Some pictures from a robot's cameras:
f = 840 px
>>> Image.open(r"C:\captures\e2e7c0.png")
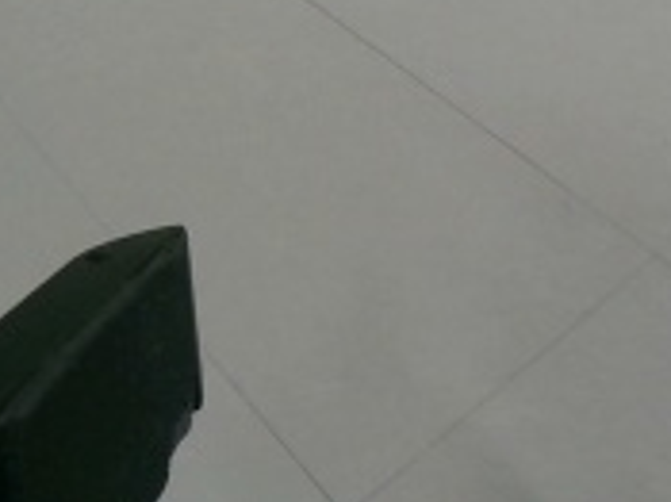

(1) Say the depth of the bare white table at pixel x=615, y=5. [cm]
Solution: 24.8 centimeters.
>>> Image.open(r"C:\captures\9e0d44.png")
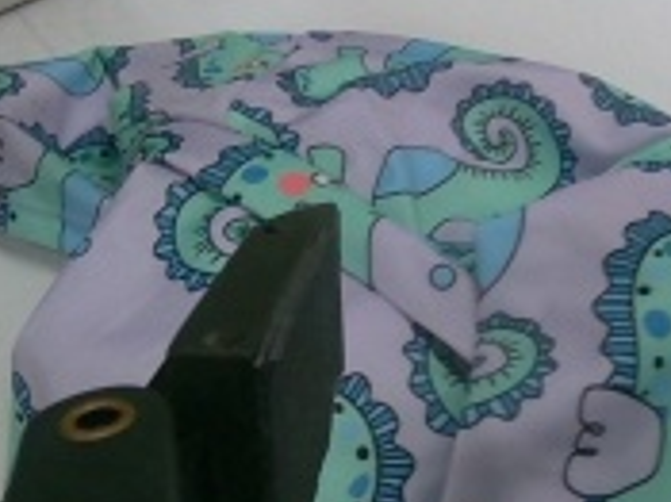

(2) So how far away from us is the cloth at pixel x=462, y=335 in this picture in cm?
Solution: 18.6 centimeters.
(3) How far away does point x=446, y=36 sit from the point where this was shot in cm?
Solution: 33.7 centimeters.
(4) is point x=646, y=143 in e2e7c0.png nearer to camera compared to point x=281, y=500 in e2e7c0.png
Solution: No.
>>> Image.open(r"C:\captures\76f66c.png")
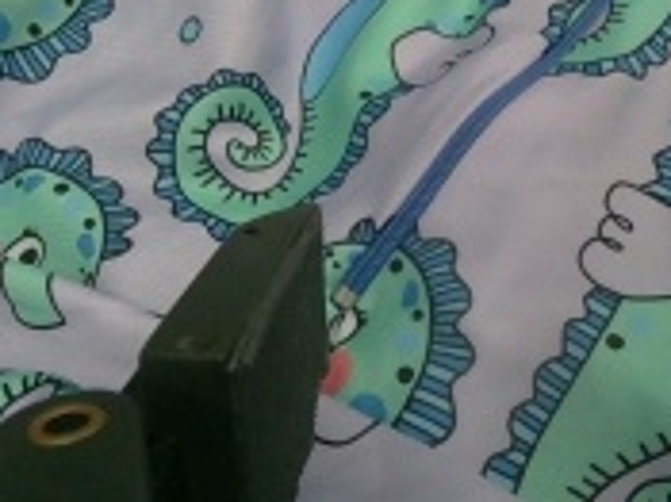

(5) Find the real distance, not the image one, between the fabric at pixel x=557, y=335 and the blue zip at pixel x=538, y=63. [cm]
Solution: 6.1 centimeters.
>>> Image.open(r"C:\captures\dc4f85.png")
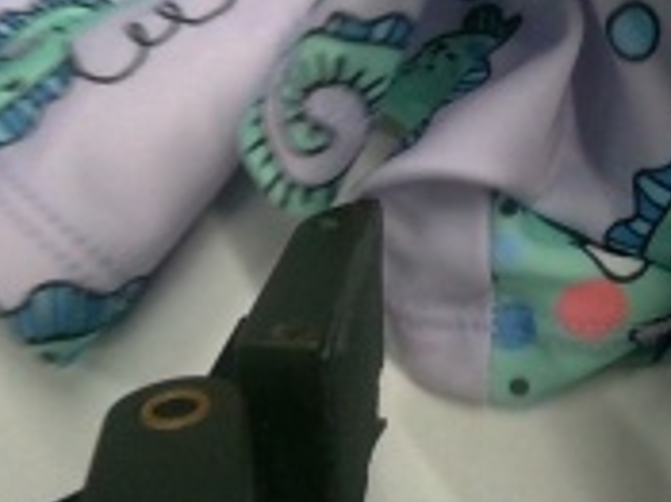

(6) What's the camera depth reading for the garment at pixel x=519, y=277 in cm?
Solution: 11.4 centimeters.
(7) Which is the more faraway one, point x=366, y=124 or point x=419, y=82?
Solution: Point x=419, y=82.
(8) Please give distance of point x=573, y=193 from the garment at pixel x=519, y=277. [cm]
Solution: 1.4 centimeters.
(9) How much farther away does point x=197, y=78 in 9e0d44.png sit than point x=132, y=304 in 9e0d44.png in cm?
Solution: 7.4 centimeters.
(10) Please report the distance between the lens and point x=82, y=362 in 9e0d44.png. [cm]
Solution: 20.3 centimeters.
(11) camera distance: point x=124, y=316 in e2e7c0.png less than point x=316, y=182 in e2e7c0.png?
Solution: Yes.
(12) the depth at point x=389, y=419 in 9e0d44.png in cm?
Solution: 18.2 centimeters.
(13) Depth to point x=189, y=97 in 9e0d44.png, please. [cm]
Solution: 25.5 centimeters.
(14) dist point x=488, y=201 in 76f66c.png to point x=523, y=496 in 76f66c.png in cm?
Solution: 5.2 centimeters.
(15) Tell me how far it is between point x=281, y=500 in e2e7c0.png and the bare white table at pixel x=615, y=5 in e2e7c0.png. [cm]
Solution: 17.8 centimeters.
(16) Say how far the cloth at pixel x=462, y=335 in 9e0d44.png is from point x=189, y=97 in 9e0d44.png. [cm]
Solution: 11.8 centimeters.
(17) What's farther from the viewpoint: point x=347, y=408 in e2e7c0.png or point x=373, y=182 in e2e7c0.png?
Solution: Point x=373, y=182 in e2e7c0.png.
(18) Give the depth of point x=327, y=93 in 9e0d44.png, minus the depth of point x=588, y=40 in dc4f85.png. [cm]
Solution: 14.7 centimeters.
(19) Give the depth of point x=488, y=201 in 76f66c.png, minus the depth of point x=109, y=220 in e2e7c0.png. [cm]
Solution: -6.9 centimeters.
